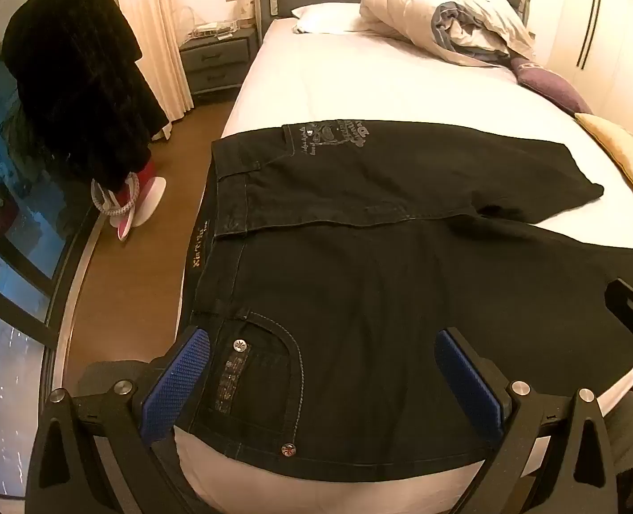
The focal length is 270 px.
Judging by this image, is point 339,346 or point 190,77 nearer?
point 339,346

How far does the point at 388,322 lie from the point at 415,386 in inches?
2.18

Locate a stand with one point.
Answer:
[80, 80]

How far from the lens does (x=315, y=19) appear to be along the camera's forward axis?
0.949 m

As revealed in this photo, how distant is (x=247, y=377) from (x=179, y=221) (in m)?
1.082

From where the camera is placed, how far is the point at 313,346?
0.197m

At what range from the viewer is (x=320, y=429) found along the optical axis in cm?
16.4

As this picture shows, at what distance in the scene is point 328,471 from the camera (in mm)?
147

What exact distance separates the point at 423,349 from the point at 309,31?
4.230 feet

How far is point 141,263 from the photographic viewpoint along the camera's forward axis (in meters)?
0.985

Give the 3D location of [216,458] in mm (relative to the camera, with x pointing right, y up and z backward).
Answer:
(-73, -146, -152)

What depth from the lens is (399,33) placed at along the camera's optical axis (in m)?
0.846

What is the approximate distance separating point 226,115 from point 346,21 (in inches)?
35.76

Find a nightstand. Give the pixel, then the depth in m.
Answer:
(218, 62), 1.254 m

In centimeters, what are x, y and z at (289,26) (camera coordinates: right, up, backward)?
(-14.8, 116.9, -103.7)

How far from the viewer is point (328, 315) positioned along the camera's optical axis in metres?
0.210

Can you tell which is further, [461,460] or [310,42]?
[310,42]

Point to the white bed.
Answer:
[352,89]

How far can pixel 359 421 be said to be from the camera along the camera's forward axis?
16.7cm

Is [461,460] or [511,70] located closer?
[461,460]
